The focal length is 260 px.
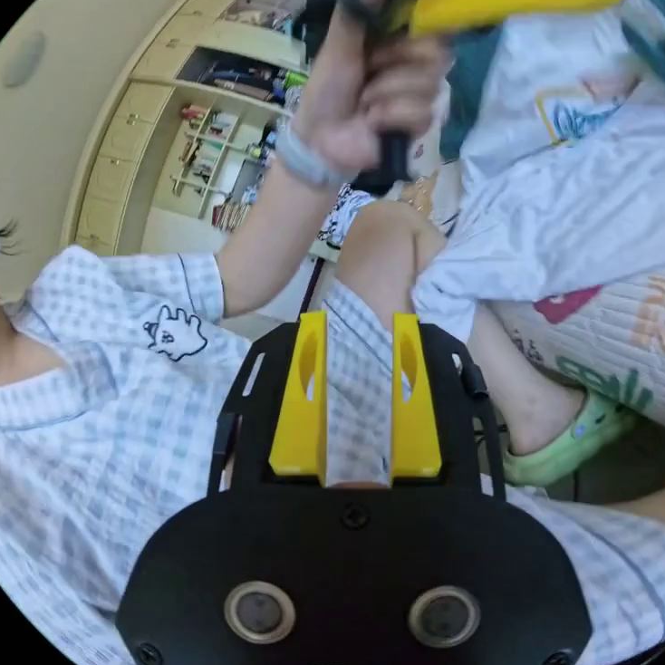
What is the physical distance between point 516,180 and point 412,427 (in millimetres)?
338

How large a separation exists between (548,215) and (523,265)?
64 mm

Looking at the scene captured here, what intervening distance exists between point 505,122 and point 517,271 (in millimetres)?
253

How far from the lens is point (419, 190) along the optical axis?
0.45 m

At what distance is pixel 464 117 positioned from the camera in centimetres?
33.5

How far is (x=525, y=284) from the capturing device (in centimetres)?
21.9

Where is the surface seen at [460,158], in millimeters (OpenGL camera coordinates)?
(211, 295, -335)

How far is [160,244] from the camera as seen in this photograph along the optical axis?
2.32 metres

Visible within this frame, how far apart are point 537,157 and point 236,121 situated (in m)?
2.76

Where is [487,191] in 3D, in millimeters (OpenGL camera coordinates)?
(203, 187, -267)

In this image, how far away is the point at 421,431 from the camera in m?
0.07

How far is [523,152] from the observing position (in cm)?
22.0

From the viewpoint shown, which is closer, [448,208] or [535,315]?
[535,315]

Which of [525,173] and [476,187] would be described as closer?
[525,173]

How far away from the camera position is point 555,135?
0.17m

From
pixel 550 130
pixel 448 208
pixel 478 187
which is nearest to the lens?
pixel 550 130

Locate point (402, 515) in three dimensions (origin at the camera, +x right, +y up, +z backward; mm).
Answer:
(14, -39, -45)

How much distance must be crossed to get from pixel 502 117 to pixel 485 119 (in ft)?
0.13

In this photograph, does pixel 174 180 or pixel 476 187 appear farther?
pixel 174 180

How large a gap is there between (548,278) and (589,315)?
0.06 m

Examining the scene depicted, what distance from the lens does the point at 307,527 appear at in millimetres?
45

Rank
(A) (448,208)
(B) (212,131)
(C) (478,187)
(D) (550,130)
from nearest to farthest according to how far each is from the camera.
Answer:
1. (D) (550,130)
2. (C) (478,187)
3. (A) (448,208)
4. (B) (212,131)

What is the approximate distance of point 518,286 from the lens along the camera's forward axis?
0.744 feet
